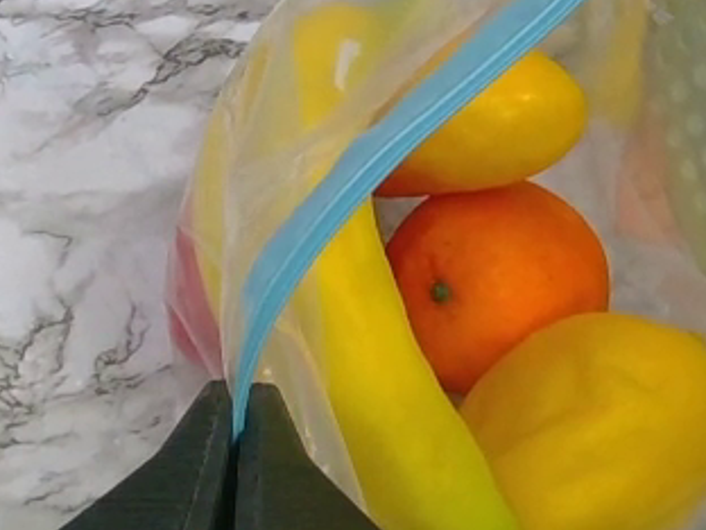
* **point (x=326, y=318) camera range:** 20.0 cm
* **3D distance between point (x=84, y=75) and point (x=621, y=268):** 23.6 cm
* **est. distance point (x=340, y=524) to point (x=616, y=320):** 18.5 cm
